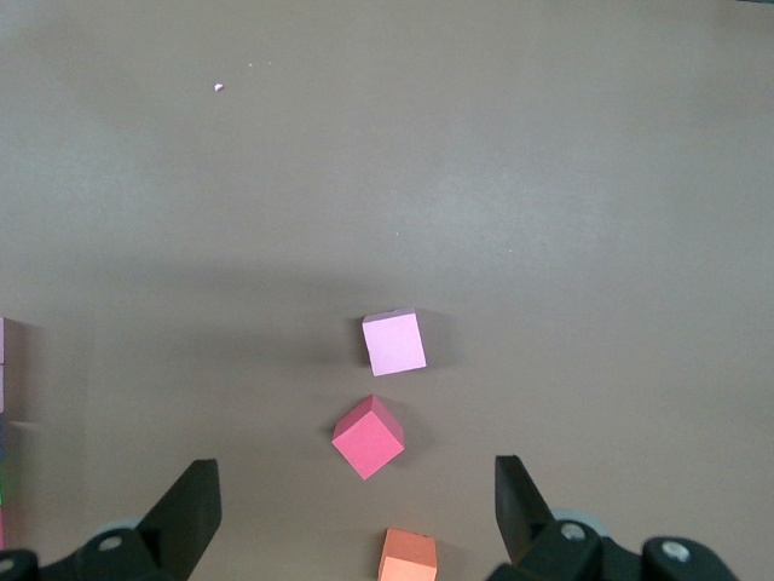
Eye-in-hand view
- What gripper opening do I need for the loose pink block located at (393, 343), in inches?
= 2.4
- need distance the crimson block located at (368, 437) to the loose pink block located at (393, 343)
(in inches)
= 4.4
